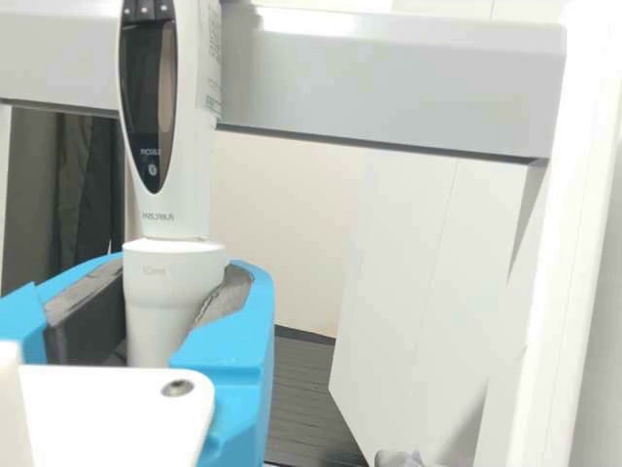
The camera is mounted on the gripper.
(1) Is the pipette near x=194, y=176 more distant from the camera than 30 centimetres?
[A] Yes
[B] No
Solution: B
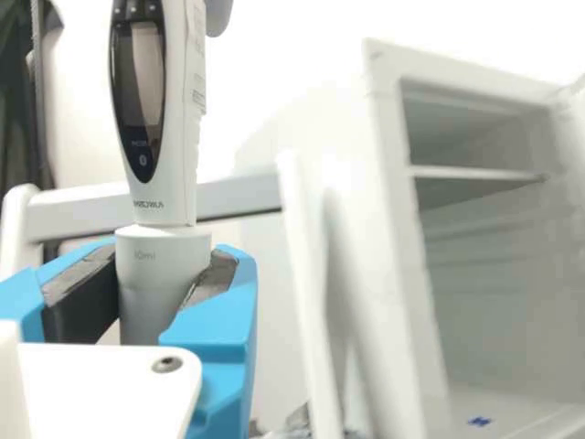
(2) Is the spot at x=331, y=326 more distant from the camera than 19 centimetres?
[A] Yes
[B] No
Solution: A
